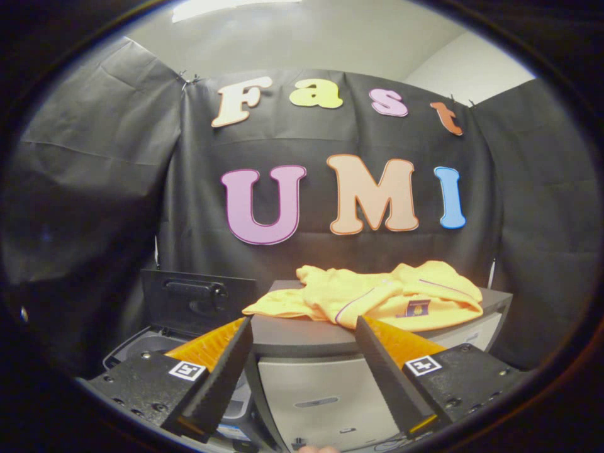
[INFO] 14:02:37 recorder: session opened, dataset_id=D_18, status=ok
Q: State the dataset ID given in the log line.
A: D_18
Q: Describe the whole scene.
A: A fisheye view shows two gripper jaws reaching toward a grey cabinet with a yellow garment on top. Behind it, dark fabric hangs as a backdrop with large colourful letters spelling "Fast UMI". A black object with a raised flap sits to the left of the cabinet.
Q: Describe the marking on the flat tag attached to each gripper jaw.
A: A black and white square code
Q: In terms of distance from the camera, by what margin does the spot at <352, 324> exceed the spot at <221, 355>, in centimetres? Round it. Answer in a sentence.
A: Relative to the spot at <221, 355>, the spot at <352, 324> is further back by 9 cm.
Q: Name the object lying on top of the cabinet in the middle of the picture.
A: It is a crumpled piece of yellow clothing.
